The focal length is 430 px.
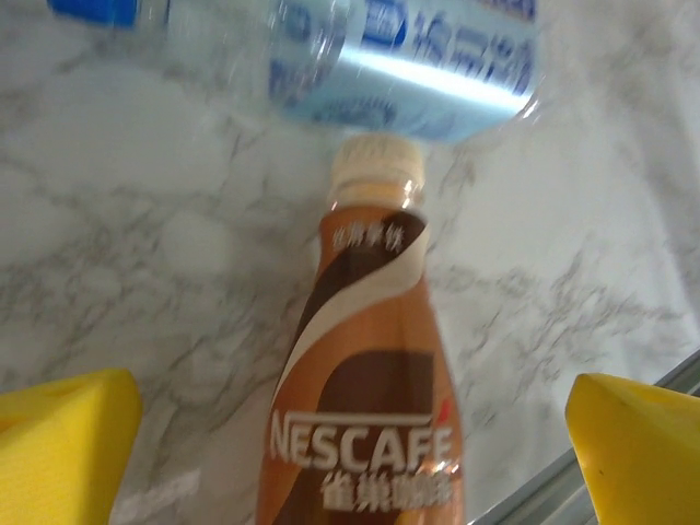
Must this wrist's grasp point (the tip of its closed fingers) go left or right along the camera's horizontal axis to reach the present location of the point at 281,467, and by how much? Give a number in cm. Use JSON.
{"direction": "left", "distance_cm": 1.8}

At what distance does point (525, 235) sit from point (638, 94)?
172mm

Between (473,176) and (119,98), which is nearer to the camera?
(119,98)

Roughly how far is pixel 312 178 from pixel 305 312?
0.054m

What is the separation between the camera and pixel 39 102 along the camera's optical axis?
11.7 cm

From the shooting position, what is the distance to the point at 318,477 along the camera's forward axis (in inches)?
3.97

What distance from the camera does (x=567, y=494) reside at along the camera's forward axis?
0.728 ft

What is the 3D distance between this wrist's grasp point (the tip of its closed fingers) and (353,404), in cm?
1.2

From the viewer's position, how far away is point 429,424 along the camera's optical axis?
10.5 cm

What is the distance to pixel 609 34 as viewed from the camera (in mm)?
283

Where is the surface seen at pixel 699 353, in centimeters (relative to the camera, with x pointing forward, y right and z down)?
(31.1, 25.7, 6.8)

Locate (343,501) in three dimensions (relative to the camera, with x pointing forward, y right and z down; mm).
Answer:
(97, -1, 55)

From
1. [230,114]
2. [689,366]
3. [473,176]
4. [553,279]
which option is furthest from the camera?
[689,366]

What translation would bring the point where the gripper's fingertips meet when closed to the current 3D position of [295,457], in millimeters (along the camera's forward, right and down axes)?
(10, -14, 19)

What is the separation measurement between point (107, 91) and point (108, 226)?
0.041 metres

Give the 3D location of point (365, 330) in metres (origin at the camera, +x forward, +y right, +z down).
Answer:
(0.115, 0.005, 0.019)

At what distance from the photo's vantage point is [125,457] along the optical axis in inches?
3.58

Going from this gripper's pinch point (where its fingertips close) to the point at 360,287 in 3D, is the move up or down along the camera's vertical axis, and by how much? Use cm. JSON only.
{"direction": "up", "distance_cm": 2.2}

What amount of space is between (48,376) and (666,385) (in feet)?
1.116

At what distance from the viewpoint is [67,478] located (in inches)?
2.84

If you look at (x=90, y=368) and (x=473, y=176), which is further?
(x=473, y=176)

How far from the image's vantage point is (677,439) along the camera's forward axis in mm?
66

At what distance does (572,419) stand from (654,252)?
9.96 inches

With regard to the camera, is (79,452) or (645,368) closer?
(79,452)

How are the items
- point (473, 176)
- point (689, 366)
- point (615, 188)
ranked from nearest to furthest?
point (473, 176)
point (615, 188)
point (689, 366)

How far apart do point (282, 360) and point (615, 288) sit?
21.8cm

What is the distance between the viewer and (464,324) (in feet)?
0.627
